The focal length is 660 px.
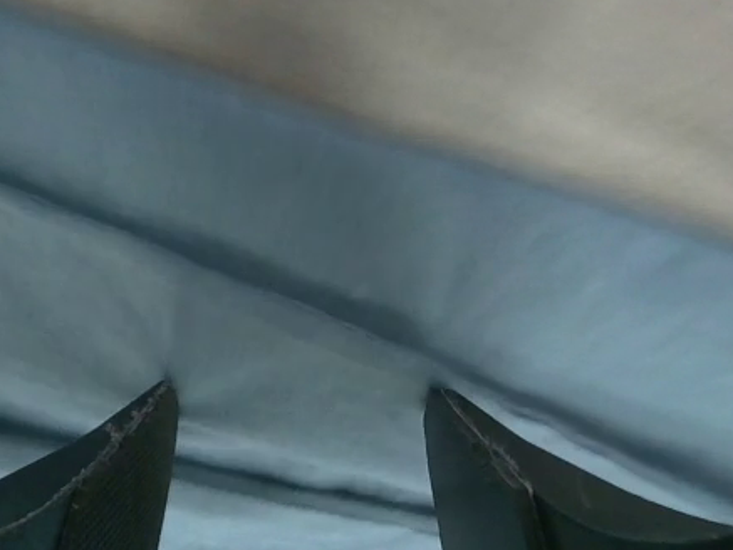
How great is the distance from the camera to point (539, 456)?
10.1 centimetres

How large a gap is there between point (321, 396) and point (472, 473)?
0.172 feet

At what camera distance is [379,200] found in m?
0.136

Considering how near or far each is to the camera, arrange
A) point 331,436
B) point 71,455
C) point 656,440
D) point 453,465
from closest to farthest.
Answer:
point 71,455 → point 453,465 → point 331,436 → point 656,440

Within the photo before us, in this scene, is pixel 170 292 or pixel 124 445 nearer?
pixel 124 445

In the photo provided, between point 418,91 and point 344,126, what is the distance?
1.5 centimetres

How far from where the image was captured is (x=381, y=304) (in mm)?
147

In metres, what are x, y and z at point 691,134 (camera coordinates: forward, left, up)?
(0.142, -0.067, 0.029)

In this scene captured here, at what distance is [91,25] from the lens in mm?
112

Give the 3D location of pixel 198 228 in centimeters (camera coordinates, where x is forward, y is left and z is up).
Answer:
(13.1, 3.4, 0.9)

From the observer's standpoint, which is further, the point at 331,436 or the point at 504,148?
the point at 331,436

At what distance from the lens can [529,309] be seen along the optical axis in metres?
0.156

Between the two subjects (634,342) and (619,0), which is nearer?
(619,0)

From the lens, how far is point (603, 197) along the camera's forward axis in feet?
0.477

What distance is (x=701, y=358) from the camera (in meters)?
0.172

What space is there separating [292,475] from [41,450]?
6.0cm

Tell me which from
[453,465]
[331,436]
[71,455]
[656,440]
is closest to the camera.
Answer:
[71,455]

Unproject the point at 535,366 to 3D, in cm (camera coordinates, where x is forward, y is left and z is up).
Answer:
(16.4, -4.2, -2.3)

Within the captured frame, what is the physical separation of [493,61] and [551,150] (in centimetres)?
2.3

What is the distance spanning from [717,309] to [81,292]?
147mm

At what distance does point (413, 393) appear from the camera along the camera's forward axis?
0.514ft

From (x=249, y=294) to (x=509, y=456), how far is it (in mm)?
64

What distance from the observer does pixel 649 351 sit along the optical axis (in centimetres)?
16.8
